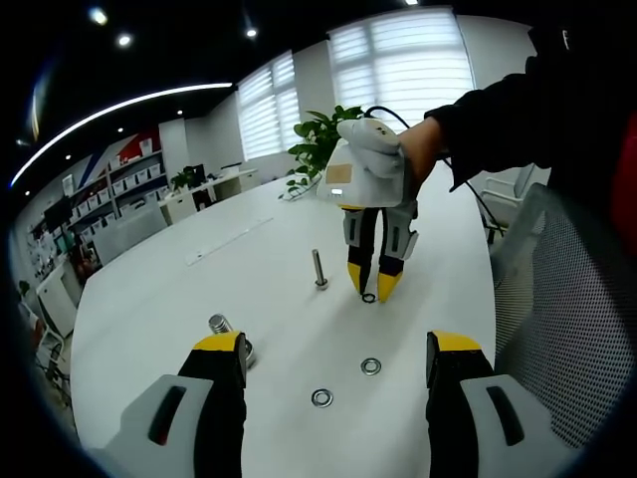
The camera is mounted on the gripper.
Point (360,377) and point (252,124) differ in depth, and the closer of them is point (360,377).
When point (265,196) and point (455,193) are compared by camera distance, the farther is point (265,196).
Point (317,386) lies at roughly 0.165 meters from the camera.
